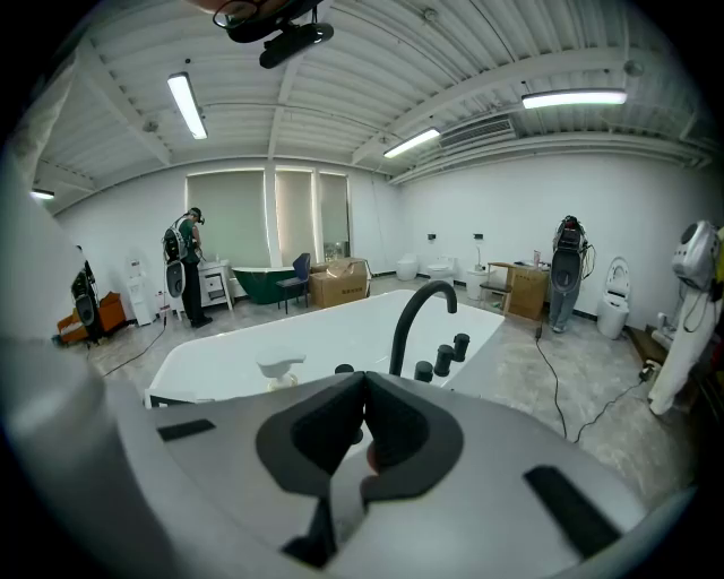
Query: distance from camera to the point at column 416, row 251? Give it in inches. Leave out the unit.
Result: 180.0
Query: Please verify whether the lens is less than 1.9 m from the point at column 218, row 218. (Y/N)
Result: N
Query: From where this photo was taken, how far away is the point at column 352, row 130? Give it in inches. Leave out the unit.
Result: 95.8
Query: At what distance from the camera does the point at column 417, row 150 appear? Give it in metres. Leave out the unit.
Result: 3.064
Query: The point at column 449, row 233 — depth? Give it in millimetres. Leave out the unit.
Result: 3623
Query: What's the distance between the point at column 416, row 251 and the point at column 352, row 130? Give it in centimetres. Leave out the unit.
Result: 328.4
